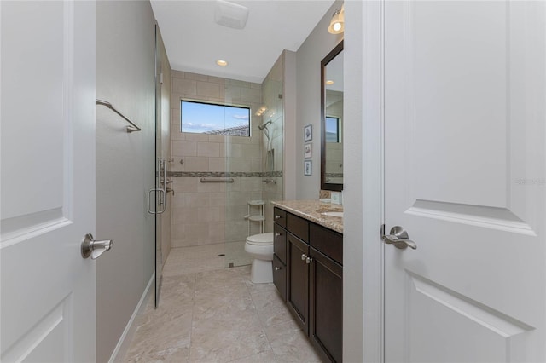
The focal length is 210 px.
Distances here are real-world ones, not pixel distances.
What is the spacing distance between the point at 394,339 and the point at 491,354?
0.93 feet

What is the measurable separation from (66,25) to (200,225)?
10.8 ft

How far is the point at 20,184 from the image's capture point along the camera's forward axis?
1.24 feet

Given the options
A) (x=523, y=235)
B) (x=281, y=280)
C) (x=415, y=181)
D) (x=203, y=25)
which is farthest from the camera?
(x=203, y=25)

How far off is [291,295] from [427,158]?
1.43m

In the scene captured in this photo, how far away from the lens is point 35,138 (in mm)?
415

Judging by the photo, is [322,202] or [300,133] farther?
[300,133]

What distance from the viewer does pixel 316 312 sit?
1250 millimetres

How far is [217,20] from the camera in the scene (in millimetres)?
2082

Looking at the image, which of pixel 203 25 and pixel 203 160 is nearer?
pixel 203 25

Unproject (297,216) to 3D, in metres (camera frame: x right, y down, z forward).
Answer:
(0.18, 0.25, 1.52)

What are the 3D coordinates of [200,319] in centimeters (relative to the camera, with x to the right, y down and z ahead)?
(-58, 112, 167)

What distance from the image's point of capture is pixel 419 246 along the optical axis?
653 mm

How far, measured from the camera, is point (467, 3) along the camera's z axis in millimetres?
542

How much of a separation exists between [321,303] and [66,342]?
3.61 ft

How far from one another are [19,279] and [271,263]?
2.12 meters

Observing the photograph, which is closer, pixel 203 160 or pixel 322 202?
pixel 322 202

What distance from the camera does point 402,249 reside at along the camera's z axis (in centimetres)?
70

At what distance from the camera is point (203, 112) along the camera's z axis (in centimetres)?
347

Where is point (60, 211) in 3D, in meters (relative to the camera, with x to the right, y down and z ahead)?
(-0.51, 0.07, 0.49)

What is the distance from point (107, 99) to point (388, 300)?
167 centimetres

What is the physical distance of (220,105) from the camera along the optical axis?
11.3 ft

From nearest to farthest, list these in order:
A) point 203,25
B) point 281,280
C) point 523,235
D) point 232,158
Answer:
point 523,235 < point 281,280 < point 203,25 < point 232,158
